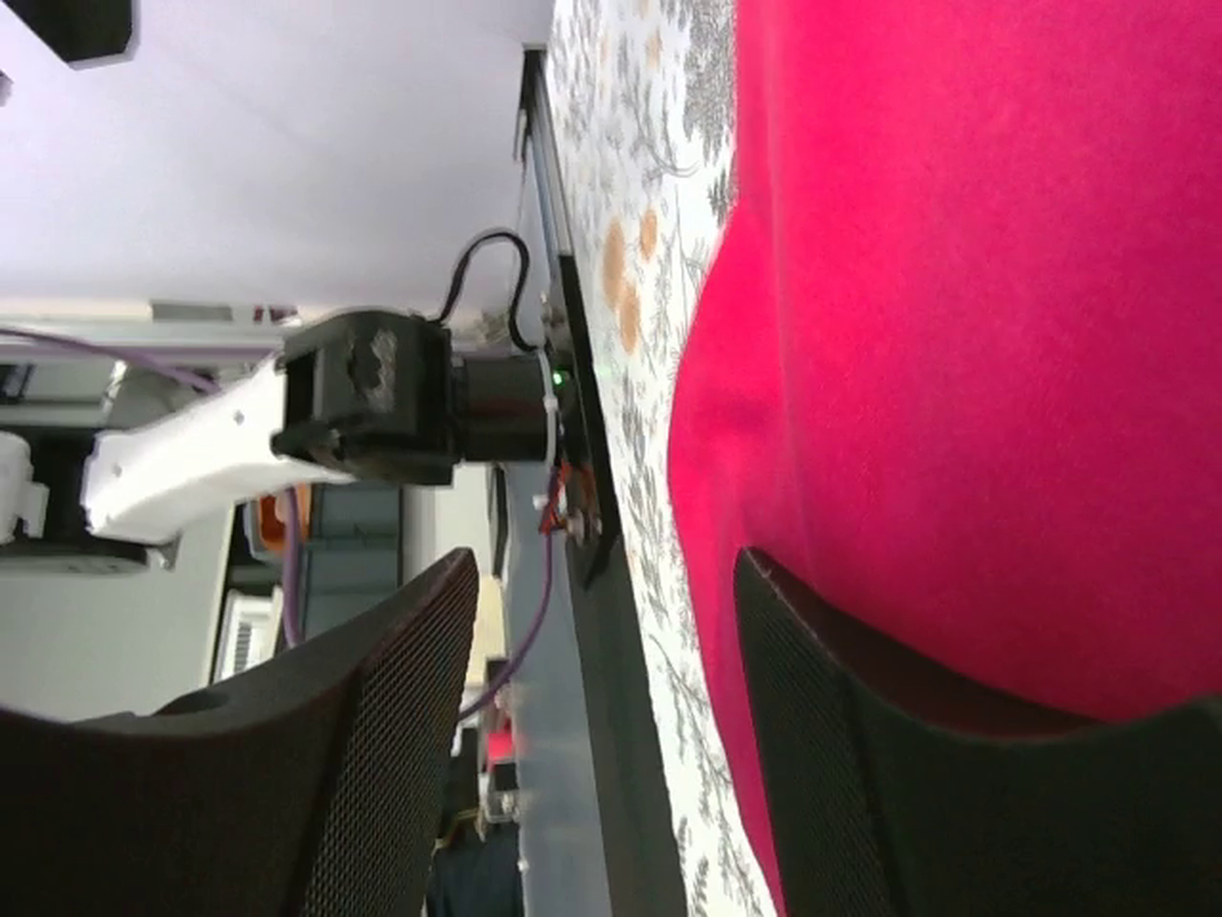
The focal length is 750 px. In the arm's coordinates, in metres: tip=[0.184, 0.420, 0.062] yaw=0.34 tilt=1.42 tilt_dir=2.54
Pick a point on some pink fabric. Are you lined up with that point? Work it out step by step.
Pink fabric: at (948, 400)
Spot straight below the gripper: (827, 559)
Offset right in the picture ≈ 0.061 m
Offset up in the picture ≈ 0.026 m
Picture right, in the arm's axes = (cos(yaw), sin(yaw)) = (cos(0.34), sin(0.34)) = (0.943, 0.333)
Picture up, in the arm's axes = (-sin(yaw), cos(yaw)) = (-0.333, 0.943)
Move = offset right · picture right + offset up · picture up = 0.061 · (0.943, 0.333) + 0.026 · (-0.333, 0.943) = (0.049, 0.045) m
New position = tip + move = (0.184, 0.420) + (0.049, 0.045) = (0.233, 0.465) m
Distance to move = √(0.049² + 0.045²) = 0.067 m
Lined up (within 0.02 m)? 0.067 ≥ 0.02, so no
